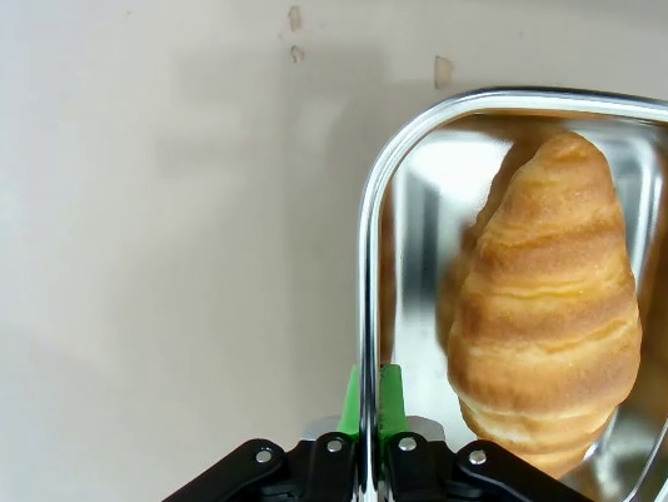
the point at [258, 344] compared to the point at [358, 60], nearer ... The point at [358, 60]
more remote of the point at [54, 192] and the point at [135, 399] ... The point at [135, 399]
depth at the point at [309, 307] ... 18 cm
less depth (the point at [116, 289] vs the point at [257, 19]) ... The point at [257, 19]
